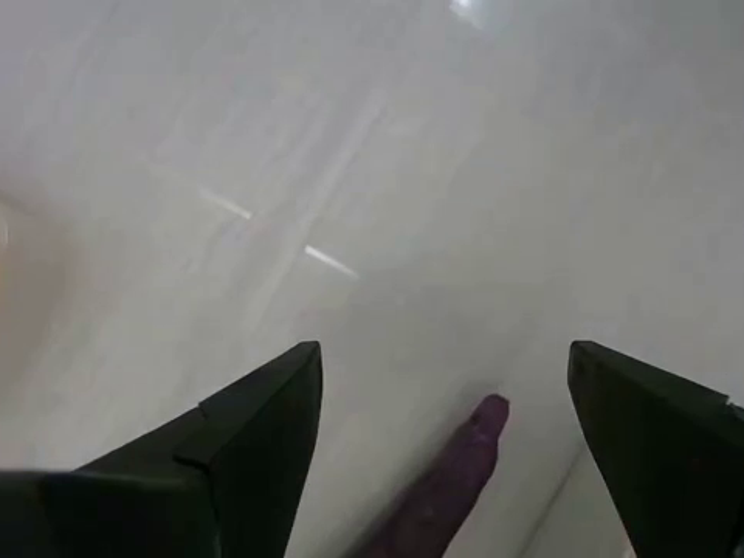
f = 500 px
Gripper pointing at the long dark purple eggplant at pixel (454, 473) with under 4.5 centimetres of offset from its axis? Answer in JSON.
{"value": false}

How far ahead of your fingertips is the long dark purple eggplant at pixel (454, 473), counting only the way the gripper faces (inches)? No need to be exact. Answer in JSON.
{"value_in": 4}

